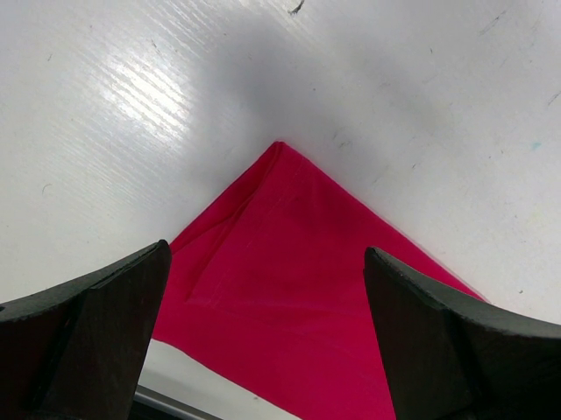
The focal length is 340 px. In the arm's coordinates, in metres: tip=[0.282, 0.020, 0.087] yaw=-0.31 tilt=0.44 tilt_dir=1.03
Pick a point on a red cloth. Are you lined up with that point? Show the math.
Red cloth: pixel (266, 302)
Going straight down, the gripper lands at: (258, 189)
Gap right in the image ≈ 0.004 m
Gap up in the image ≈ -0.094 m
Image right, in the arm's axes = (cos(yaw), sin(yaw)) = (cos(-0.31), sin(-0.31)) = (0.952, -0.305)
Image up, in the arm's axes = (-sin(yaw), cos(yaw)) = (0.305, 0.952)
Move = gap right × image right + gap up × image up = 0.004 × (0.952, -0.305) + (-0.094) × (0.305, 0.952) = (-0.025, -0.091) m
Target = tip + move = (0.282, 0.020) + (-0.025, -0.091) = (0.257, -0.071) m
Length of the move = √((-0.025)² + (-0.091)²) = 0.094 m
Lined up (within 0.02 m)? 0.094 ≥ 0.02, so no
